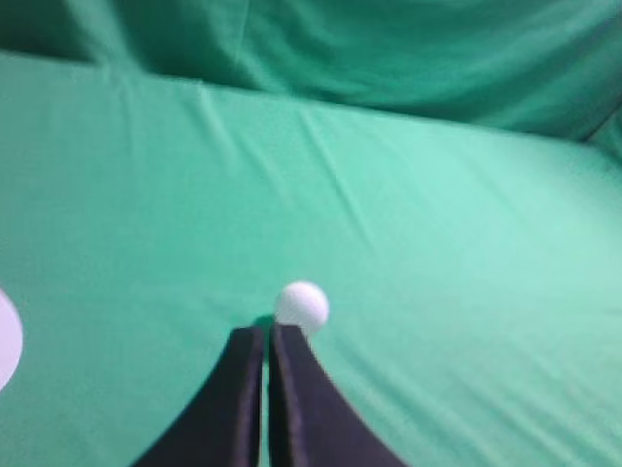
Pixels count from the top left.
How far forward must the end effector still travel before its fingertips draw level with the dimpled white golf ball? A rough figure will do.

~10 in

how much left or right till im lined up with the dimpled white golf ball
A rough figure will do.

1 in to the right

